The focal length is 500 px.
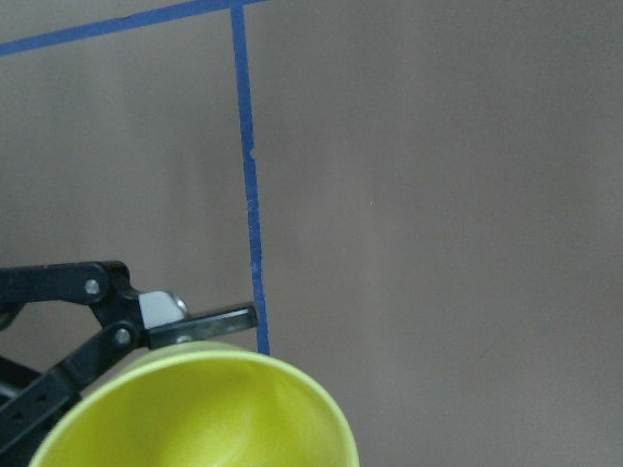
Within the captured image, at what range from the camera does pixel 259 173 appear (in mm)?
349

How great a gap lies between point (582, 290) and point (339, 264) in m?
0.14

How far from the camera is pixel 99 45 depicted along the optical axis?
38.2 cm

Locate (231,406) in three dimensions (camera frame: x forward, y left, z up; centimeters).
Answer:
(20.0, 3.2, -6.9)

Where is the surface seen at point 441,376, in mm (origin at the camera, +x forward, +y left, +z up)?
(325, -84, -92)

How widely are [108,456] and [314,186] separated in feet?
0.69

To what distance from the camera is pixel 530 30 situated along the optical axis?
27.5 centimetres

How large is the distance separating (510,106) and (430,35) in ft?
0.21

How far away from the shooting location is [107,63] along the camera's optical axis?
0.38 m

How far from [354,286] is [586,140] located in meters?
0.16

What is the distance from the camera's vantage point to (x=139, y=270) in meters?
0.40

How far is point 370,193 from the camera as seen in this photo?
323 mm

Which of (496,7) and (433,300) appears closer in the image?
(496,7)

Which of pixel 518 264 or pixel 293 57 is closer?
pixel 518 264

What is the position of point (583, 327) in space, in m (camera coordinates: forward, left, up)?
(0.290, -0.156, -0.054)

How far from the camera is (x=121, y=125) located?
386mm

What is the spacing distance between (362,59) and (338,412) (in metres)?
0.22

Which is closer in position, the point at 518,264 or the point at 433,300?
the point at 518,264

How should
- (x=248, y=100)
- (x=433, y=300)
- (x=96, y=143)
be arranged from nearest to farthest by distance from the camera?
1. (x=433, y=300)
2. (x=248, y=100)
3. (x=96, y=143)

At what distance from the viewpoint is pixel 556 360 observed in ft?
0.98

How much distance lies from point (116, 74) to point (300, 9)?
6.13 inches

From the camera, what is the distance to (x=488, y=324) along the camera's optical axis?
309 millimetres

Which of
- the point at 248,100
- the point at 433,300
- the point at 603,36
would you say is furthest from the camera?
the point at 248,100
